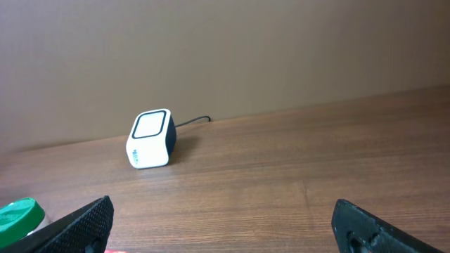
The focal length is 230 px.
**How far must I translate sideways so my jaws align with the green-lidded jar, in inches? Roughly is fine.**
left by 10 inches

**Forward distance along the tool axis, fingertips to the green-lidded jar, in inches? Roughly is fine.**
roughly 5 inches

**Going by the picture from the wrist, should the gripper shift up or shift down to point at the green-lidded jar?**
down

